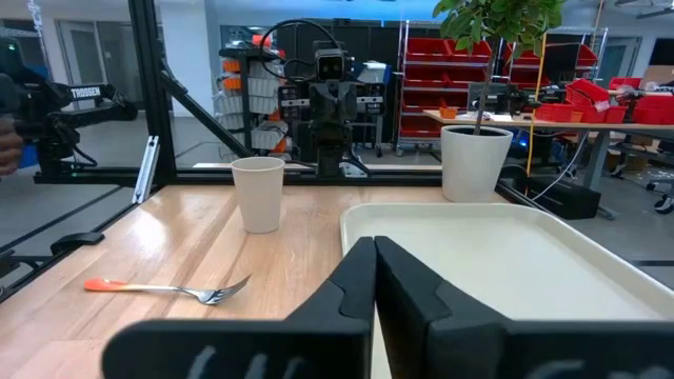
the cup major axis length = 12.0 cm
width across the cup = 6.6 cm
the cup depth estimate = 49.8 cm
